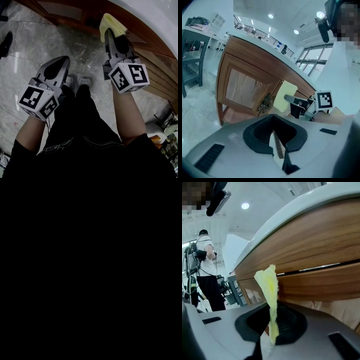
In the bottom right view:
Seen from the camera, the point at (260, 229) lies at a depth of 9.8 cm.
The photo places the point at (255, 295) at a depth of 21.4 cm.
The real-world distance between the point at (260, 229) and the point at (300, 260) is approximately 9.2 cm.
